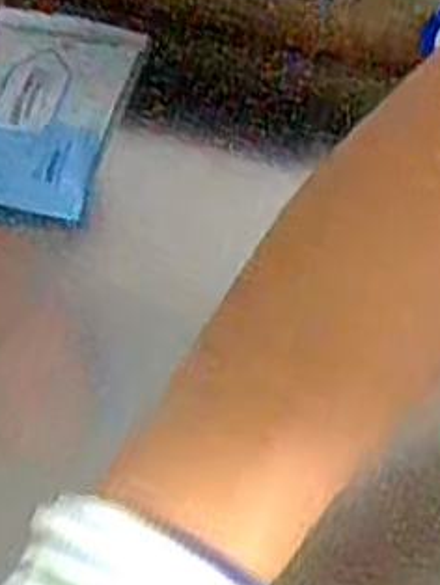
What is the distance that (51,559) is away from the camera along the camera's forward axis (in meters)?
0.260

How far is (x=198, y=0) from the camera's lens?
653mm

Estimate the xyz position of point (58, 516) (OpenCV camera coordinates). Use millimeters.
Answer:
(-40, 56, 267)

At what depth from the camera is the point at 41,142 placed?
569 mm

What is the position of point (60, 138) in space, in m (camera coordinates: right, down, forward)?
(-0.084, -0.082, 0.573)

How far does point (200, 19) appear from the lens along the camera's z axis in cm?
65.8

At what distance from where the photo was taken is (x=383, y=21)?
57.6 cm

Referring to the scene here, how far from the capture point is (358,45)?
23.92 inches

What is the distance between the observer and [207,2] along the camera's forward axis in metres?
0.649

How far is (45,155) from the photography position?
565 mm

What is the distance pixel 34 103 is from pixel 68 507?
1.189ft

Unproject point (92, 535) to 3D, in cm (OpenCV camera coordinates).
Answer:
(-3.1, 5.9, 26.0)

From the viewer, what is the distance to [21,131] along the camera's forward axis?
573 mm
